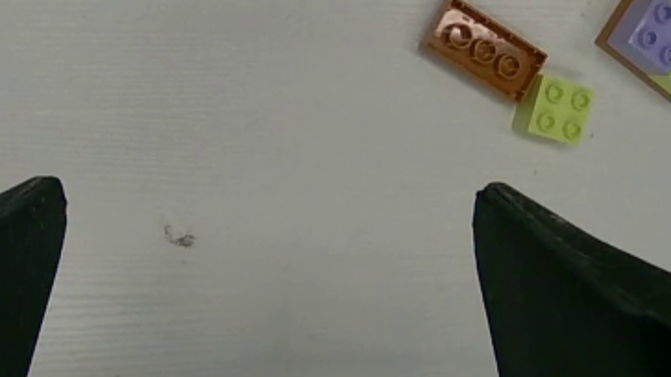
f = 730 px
Q1. When a scanner sweeps this picture from top to bottom, does it reach the small lime brick near (553, 111) later than the lavender brick near (653, 32)?
A1. yes

Q2. Would the test x < width / 2 evaluate to true for the small lime brick near (553, 111)?
A2. no

